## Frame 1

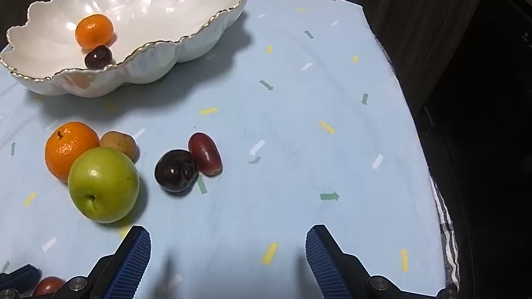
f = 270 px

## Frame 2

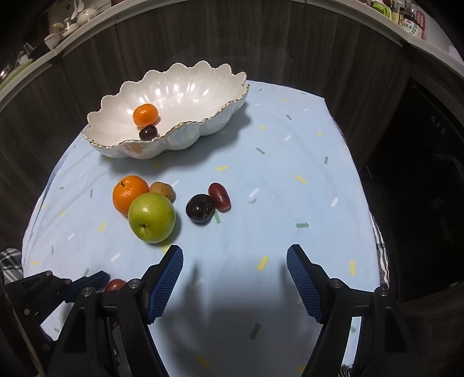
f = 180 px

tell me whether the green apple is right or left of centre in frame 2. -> left
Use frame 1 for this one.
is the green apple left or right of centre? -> left
